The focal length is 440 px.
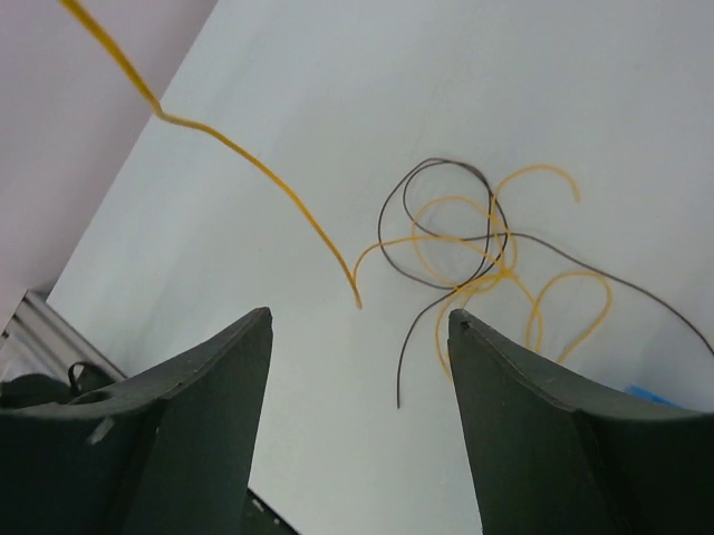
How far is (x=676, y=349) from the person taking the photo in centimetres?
32.1

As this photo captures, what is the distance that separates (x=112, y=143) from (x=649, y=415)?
0.778 metres

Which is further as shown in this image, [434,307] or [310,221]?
[310,221]

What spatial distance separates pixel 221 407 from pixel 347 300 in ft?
1.132

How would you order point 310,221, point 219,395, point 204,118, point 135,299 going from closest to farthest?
point 219,395
point 310,221
point 135,299
point 204,118

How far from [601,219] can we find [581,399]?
0.343 m

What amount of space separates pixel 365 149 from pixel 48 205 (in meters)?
0.492

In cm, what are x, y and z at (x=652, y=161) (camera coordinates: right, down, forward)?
(24.5, -9.2, 36.4)

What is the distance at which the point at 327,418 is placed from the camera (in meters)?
0.415

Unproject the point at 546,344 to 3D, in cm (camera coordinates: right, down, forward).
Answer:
(15.1, 6.1, 35.8)

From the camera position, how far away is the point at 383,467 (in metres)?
0.382

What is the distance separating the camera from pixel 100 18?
597 millimetres

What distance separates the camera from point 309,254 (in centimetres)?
47.6

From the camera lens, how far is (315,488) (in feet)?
1.314

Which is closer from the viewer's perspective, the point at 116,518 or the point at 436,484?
the point at 116,518

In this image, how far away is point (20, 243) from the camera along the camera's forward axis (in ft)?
2.063

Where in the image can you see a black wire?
(445, 163)

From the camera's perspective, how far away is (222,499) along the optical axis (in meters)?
0.100
